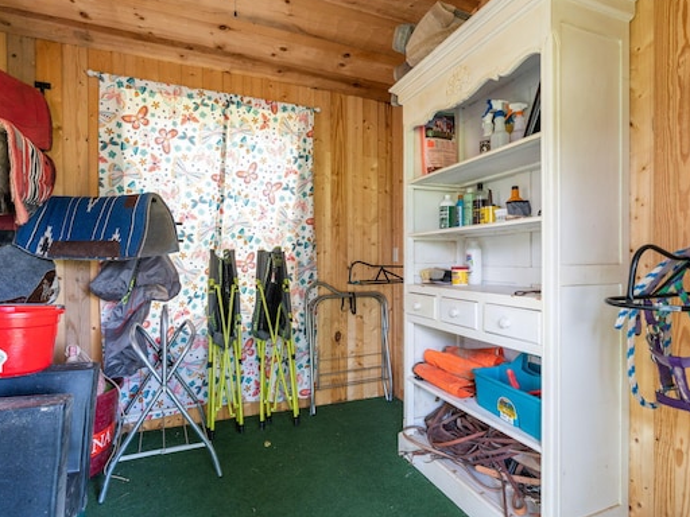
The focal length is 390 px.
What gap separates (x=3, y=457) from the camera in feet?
3.87

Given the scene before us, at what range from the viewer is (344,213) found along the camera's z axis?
3104mm

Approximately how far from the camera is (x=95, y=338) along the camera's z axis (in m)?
2.51

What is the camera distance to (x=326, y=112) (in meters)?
3.06

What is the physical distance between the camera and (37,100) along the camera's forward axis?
228cm

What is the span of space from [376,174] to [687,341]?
2.36 m

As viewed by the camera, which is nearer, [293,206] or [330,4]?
[330,4]

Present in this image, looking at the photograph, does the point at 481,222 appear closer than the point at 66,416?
No

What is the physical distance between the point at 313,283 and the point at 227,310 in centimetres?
68

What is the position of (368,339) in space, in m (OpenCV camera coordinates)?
(0.20, 0.68, 3.19)

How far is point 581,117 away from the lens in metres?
1.38

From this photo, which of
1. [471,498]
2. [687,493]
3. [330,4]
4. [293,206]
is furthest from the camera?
[293,206]

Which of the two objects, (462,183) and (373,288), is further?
(373,288)

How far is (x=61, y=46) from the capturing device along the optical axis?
2472 millimetres

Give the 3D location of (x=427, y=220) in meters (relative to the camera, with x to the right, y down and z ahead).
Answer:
(0.50, -0.23, 2.30)

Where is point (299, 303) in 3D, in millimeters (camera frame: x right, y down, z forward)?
(-337, 345, 2946)

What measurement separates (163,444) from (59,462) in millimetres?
1297

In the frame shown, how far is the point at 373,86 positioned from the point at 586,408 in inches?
102

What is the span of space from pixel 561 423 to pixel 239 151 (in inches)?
98.3

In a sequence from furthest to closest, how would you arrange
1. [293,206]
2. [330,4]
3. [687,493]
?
[293,206] > [330,4] > [687,493]

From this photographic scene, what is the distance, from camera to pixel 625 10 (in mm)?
1442

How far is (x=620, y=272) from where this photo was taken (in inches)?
56.8

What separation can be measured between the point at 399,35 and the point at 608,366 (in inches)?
80.2
